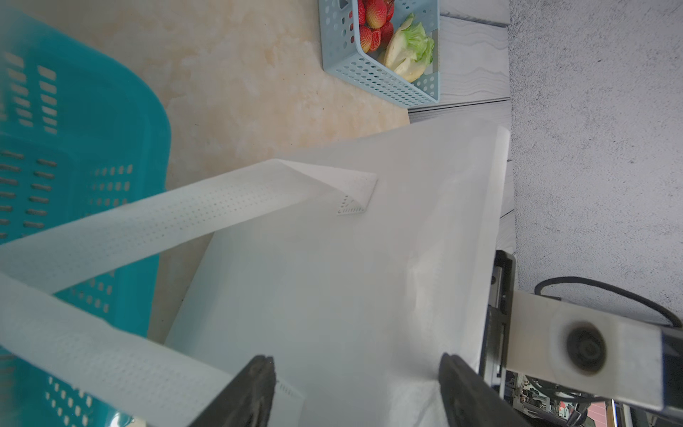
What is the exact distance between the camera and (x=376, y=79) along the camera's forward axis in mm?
396

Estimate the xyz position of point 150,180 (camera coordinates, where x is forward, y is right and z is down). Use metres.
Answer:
(0.147, -0.122, -0.026)

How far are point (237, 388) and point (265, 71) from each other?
1.117ft

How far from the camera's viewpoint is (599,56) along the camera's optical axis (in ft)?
1.407

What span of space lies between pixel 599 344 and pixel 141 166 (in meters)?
0.259

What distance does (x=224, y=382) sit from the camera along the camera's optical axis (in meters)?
0.109

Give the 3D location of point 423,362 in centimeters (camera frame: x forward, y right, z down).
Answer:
(9.9, 3.1, 5.3)

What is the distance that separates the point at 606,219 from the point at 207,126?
2.553 ft

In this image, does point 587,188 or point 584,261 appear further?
point 584,261

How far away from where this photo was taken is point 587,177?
0.512m

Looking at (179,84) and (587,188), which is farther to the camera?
(587,188)

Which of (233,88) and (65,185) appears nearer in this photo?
(65,185)

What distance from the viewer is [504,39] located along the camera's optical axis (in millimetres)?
488

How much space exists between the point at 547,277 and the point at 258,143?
30.96 inches

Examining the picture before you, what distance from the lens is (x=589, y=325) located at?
0.374 feet

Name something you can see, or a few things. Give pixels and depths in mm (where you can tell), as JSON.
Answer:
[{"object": "white delivery bag", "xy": [333, 278]}, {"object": "teal basket", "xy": [91, 111], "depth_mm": 144}]

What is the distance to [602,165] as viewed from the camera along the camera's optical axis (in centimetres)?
49.1

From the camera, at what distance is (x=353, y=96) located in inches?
17.13
